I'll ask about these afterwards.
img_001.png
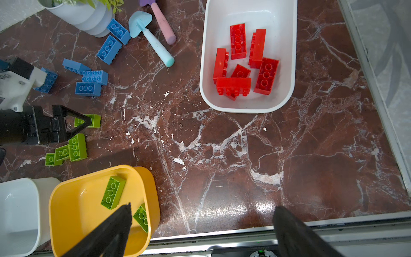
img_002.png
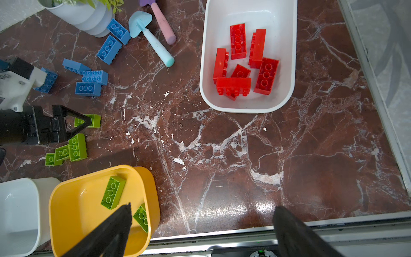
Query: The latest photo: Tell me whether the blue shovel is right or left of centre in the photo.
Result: Left
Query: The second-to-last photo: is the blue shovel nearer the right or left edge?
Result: Left
